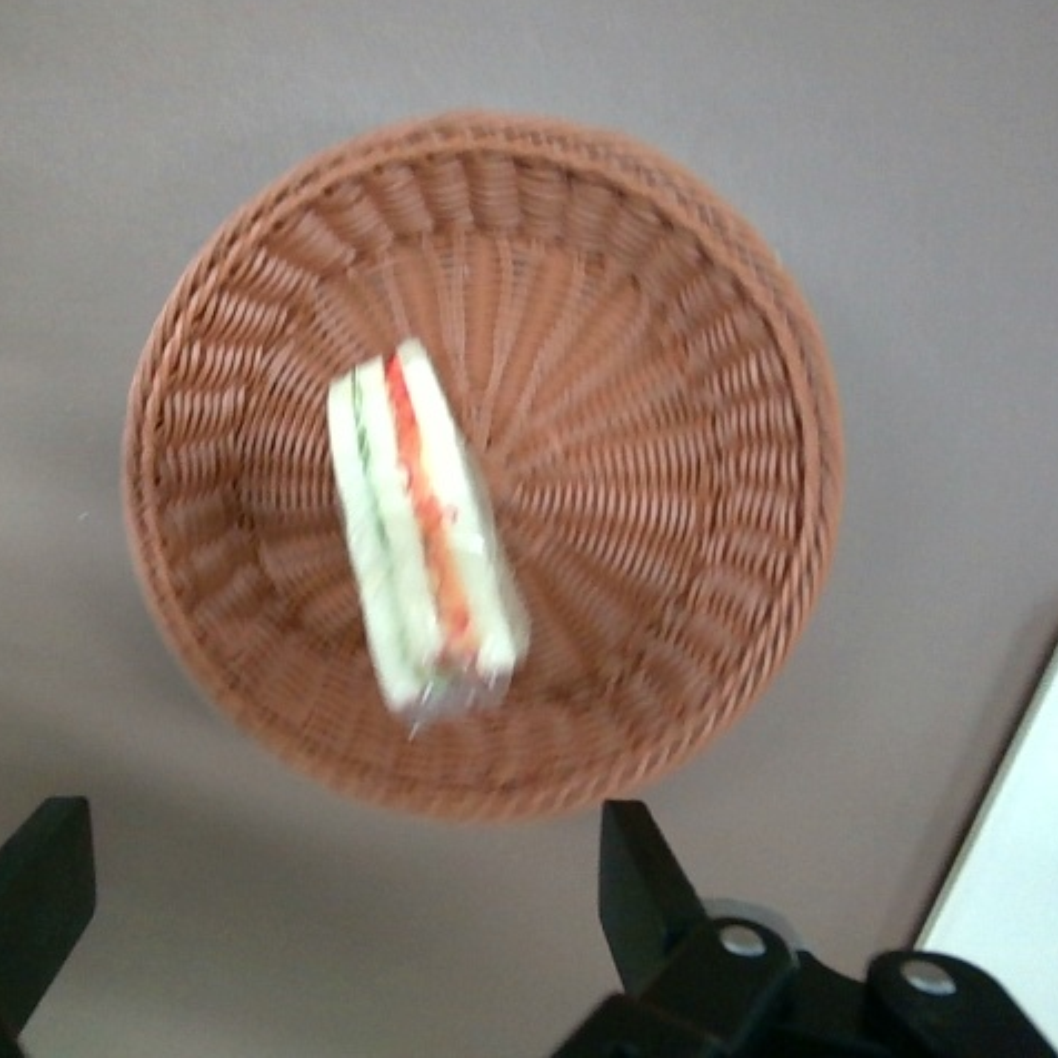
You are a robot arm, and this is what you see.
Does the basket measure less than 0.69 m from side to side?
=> Yep.
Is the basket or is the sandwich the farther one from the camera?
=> The basket.
